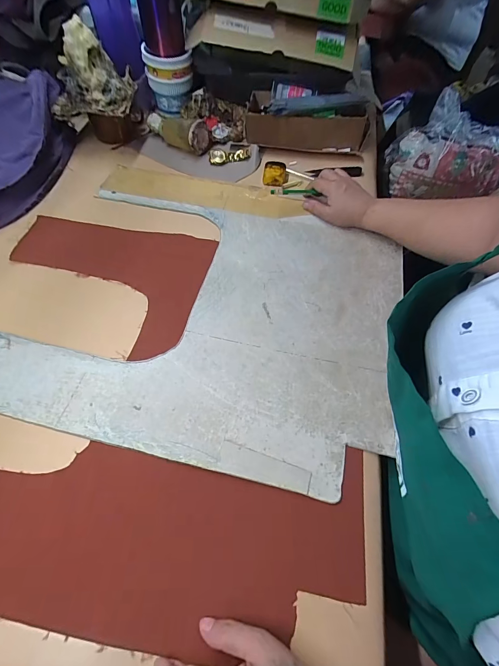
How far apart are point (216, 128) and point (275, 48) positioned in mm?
162

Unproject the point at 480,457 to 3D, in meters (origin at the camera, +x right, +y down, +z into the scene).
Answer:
(0.139, 0.075, 0.192)

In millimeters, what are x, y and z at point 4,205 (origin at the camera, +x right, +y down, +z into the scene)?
(-378, -197, 495)

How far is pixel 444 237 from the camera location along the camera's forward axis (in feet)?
1.357

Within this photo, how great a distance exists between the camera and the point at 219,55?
1.876 ft

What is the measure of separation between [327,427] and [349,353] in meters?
0.099

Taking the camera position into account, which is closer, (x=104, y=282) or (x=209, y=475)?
(x=209, y=475)

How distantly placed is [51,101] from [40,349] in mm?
476

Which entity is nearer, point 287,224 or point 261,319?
point 261,319

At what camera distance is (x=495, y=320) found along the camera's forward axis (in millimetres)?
224

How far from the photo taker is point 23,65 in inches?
27.64

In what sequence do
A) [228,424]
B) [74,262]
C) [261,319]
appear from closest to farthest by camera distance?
[228,424] < [261,319] < [74,262]

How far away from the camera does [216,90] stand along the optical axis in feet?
2.154

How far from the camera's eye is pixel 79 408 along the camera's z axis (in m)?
0.364

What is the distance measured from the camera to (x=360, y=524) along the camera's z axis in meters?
0.305

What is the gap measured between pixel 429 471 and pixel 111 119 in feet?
2.210

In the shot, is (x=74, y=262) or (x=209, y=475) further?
(x=74, y=262)

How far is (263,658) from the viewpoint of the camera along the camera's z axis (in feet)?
0.765

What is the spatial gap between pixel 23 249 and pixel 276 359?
0.418m

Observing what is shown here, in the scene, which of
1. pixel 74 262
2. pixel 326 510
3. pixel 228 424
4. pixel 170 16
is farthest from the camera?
pixel 170 16

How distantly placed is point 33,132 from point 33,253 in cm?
21.4

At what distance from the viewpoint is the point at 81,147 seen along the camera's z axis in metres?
0.639

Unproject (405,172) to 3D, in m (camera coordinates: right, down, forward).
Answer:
(0.286, -0.294, 0.587)
